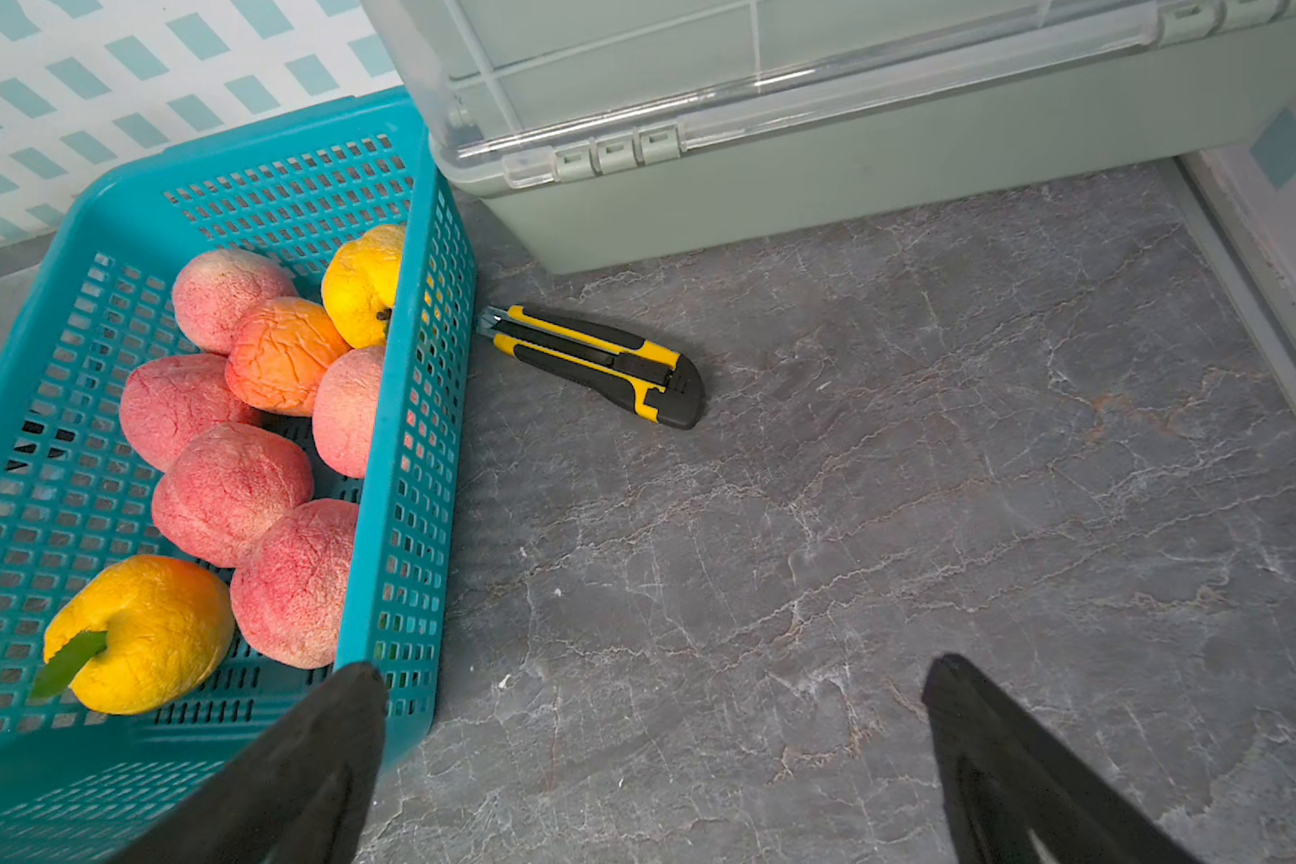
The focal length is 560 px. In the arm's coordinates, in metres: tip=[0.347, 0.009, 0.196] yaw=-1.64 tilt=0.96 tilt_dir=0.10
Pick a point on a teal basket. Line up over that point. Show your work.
Teal basket: pixel (12, 789)
Spot straight below the gripper: (748, 703)
Error right in the picture ≈ -0.344 m
Error up in the picture ≈ -0.037 m
Picture right, in the arm's axes = (cos(yaw), sin(yaw)) = (cos(-1.64), sin(-1.64)) = (-0.069, -0.998)
Picture up, in the arm's axes = (-sin(yaw), cos(yaw)) = (0.998, -0.069)
Move = error right · picture right + error up · picture up = -0.344 · (-0.069, -0.998) + (-0.037) · (0.998, -0.069) = (-0.013, 0.346) m
Target = tip + move = (0.347, 0.009) + (-0.013, 0.346) = (0.334, 0.355) m
Distance to move = √((-0.013)² + 0.346²) = 0.346 m
Already lined up (within 0.02 m)? 0.346 ≥ 0.02, so no
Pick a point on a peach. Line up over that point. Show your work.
Peach: pixel (234, 484)
Spot straight below the gripper: (748, 703)
Error right in the picture ≈ -0.255 m
Error up in the picture ≈ 0.094 m
Picture right, in the arm's axes = (cos(yaw), sin(yaw)) = (cos(-1.64), sin(-1.64)) = (-0.069, -0.998)
Picture up, in the arm's axes = (-sin(yaw), cos(yaw)) = (0.998, -0.069)
Move = error right · picture right + error up · picture up = -0.255 · (-0.069, -0.998) + 0.094 · (0.998, -0.069) = (0.111, 0.248) m
Target = tip + move = (0.347, 0.009) + (0.111, 0.248) = (0.458, 0.257) m
Distance to move = √(0.111² + 0.248²) = 0.272 m
Already lined up (within 0.02 m)? 0.272 ≥ 0.02, so no
